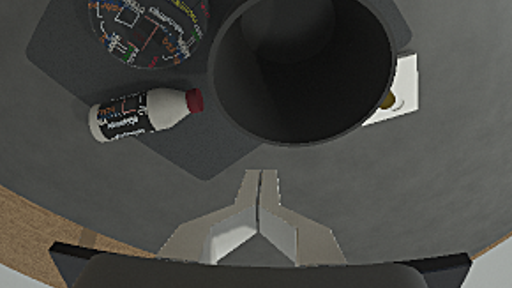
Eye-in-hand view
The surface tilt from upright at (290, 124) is 6 degrees.
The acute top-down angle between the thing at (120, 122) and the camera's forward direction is 79 degrees.
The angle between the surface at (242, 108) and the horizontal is 84 degrees.
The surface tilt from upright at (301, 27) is 90 degrees.
